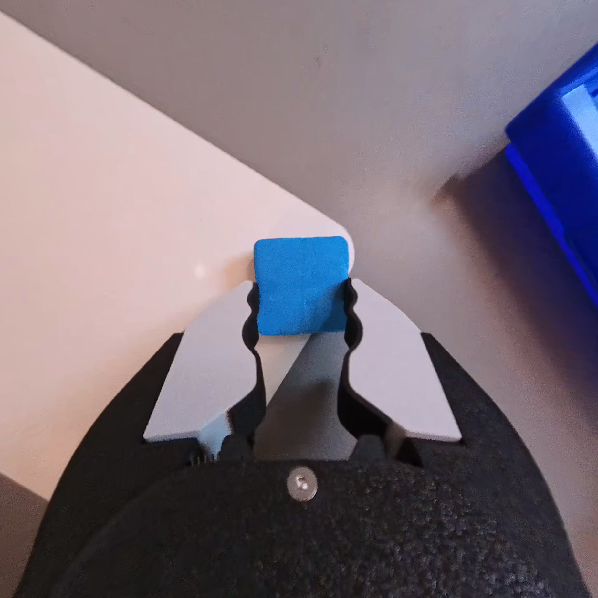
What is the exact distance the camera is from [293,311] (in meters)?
0.133

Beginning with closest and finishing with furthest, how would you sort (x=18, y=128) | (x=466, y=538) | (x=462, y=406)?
(x=466, y=538), (x=462, y=406), (x=18, y=128)

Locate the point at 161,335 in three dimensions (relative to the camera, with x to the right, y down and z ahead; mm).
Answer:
(-81, 21, 155)

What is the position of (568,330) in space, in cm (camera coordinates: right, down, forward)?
(16.7, 1.9, 15.9)

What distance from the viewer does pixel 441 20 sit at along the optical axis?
15.5 centimetres

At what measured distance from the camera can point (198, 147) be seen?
0.507ft

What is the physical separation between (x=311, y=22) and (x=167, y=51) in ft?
0.283

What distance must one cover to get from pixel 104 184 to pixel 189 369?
0.462 feet

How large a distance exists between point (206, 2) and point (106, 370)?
0.734 feet

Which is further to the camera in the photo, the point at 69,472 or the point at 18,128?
the point at 18,128

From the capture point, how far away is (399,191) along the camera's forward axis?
15.6 cm

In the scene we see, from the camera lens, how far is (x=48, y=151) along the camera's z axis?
153mm

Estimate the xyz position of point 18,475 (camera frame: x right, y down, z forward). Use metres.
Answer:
(-0.166, 0.104, 0.155)

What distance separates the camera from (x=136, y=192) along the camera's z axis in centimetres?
15.4

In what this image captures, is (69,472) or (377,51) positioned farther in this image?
(377,51)

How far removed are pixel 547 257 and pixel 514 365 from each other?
0.228ft

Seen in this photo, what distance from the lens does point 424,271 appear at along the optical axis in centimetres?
15.7

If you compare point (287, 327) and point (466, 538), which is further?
point (287, 327)

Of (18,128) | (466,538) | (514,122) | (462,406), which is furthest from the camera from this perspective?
(18,128)

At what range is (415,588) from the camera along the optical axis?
3.8 centimetres

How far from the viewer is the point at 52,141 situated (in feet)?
0.503

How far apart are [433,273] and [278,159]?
0.380 feet

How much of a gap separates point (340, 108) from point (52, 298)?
203 millimetres
